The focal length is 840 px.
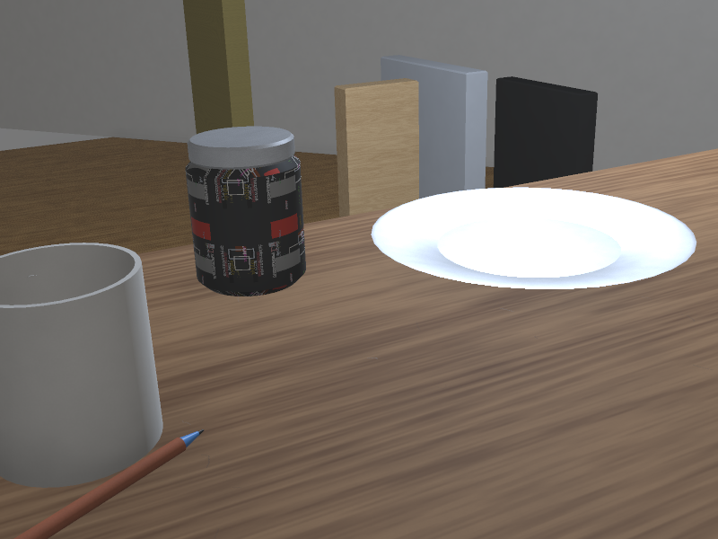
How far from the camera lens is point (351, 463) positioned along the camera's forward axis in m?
0.399

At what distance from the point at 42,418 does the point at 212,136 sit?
274mm

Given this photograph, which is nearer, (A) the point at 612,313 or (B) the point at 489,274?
(A) the point at 612,313

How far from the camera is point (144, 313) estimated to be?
404 millimetres

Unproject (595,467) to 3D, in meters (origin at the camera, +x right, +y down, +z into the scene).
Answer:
(0.110, 0.092, 0.390)

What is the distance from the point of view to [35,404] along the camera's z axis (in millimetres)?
373

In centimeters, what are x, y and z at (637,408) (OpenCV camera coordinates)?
(14.6, 7.2, 43.8)

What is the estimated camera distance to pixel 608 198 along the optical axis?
738 millimetres

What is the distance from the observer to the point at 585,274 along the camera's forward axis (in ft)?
1.969

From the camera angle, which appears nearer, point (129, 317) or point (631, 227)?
point (129, 317)

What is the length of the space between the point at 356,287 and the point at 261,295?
69mm

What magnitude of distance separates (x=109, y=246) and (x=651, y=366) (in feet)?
1.005

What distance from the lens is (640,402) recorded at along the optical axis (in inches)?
17.47

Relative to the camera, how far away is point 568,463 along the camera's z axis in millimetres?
393

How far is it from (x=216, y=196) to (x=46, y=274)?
0.515 ft

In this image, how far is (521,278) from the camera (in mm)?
585

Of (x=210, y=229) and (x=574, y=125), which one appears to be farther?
(x=574, y=125)
